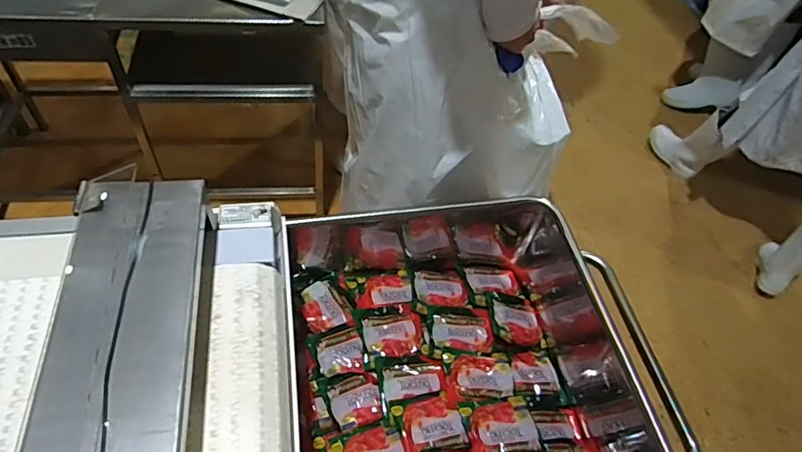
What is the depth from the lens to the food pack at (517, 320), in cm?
108.6
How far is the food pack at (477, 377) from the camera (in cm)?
99.8
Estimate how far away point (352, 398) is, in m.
0.970
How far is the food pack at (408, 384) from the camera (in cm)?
99.8
